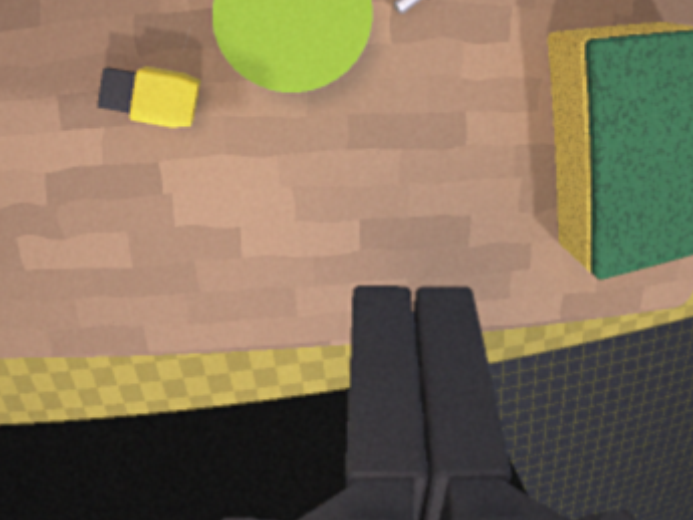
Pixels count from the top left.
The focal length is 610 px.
[request] Tell me how far into the scene the sponge at column 635, row 143 sits, measured from the camera. Measure in metres.
[reply] 0.183
[request] What distance separates the sponge at column 635, row 143 from point column 240, row 296 in metres?
[reply] 0.152
[request] In this picture, how far from the camera is the cylinder at column 292, row 13 in metres?
[reply] 0.165
[request] Determine the distance from the plug at column 151, row 95 to point column 17, row 328. Measure in metres.
[reply] 0.116
[request] Range to point column 240, row 296 in metres?
[reply] 0.227
[request] distance camera point column 17, row 328
Measure in metres.
[reply] 0.221
